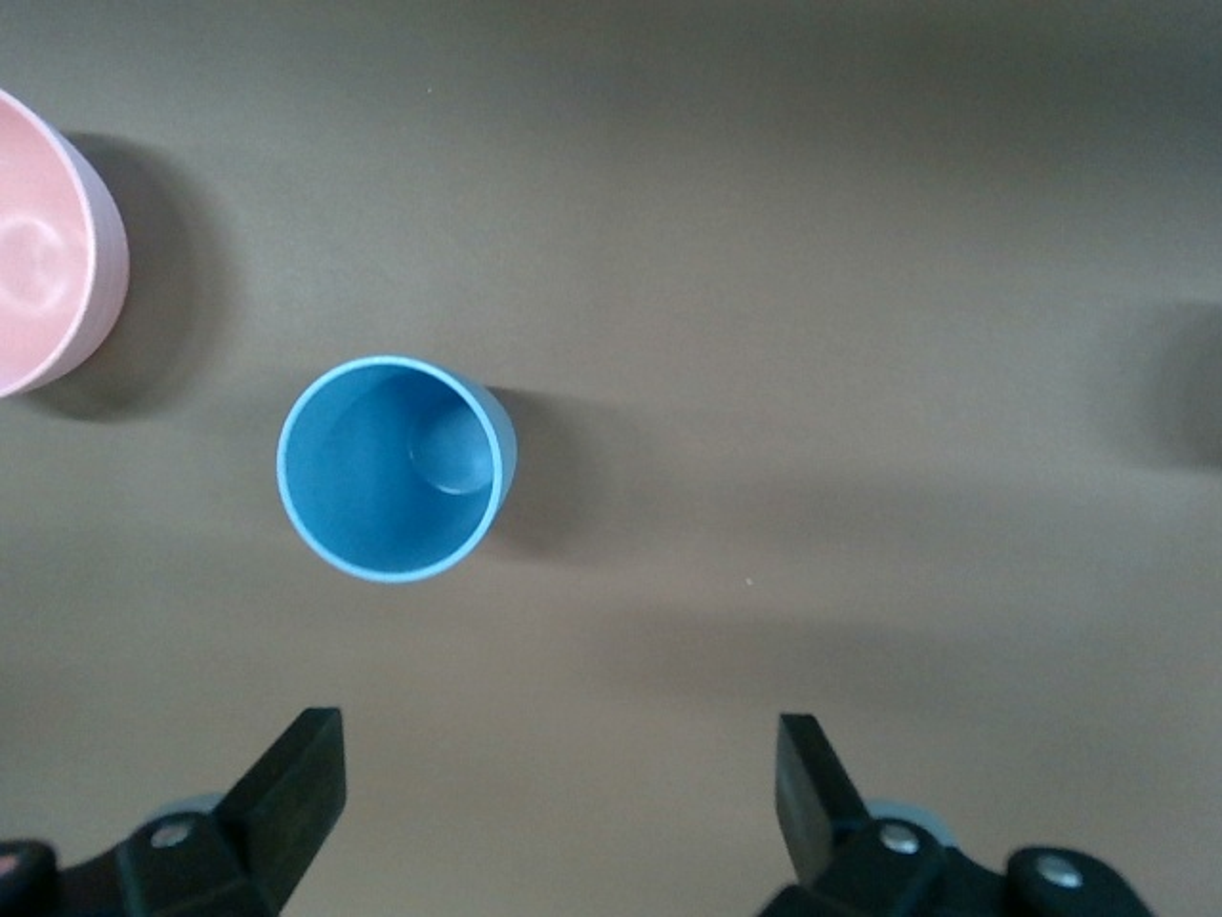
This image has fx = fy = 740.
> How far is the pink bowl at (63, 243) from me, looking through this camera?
0.337 m.
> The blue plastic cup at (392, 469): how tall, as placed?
0.105 m.
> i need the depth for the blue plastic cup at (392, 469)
0.340 m.
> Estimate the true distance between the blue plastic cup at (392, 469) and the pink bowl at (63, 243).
0.183 m.
